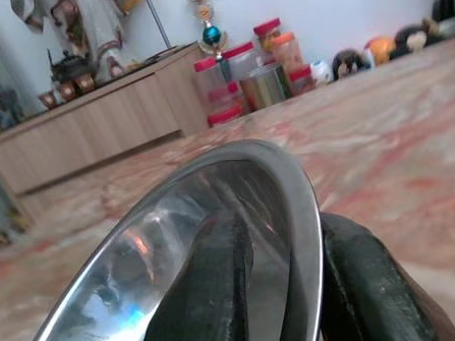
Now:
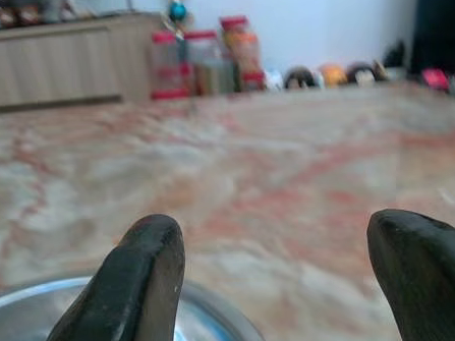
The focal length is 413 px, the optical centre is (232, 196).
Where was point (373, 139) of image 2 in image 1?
[442, 111]
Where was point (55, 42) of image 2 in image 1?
[113, 99]
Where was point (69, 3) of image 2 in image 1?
[116, 60]
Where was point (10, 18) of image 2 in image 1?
[71, 90]
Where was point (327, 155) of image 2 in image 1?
[397, 141]
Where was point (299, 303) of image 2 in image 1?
hidden
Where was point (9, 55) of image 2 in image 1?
[78, 122]
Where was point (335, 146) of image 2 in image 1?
[403, 128]
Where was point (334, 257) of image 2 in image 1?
[431, 250]
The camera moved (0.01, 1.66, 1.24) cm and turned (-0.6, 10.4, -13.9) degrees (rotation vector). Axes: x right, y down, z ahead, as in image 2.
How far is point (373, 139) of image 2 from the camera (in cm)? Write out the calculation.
Same point in image 1: (442, 111)
Lens distortion: small
Corrected for the turn = (442, 111) rotated by (0.6, -10.4, 13.9) degrees = (369, 153)
Disparity in y = 153 − 139 = 14 px
Pixels from centre = 153 − 196 = -43 px
Depth = (focal length × move down − pixels from centre × move ahead) ÷ disparity = (413 × 1.66 − (-43) × 1.24) ÷ 14 = (685.58 − (-53.32)) ÷ 14 = 738.9 ÷ 14 = 52.8 cm
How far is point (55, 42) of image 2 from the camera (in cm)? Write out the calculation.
Same point in image 1: (113, 99)
Lens distortion: small
Corrected for the turn = (113, 99) rotated by (0.6, -10.4, 13.9) degrees = (57, 51)
Disparity in y = 51 − 42 = 9 px, too small to triangulate
Estimated depth ≈ 95.8 cm
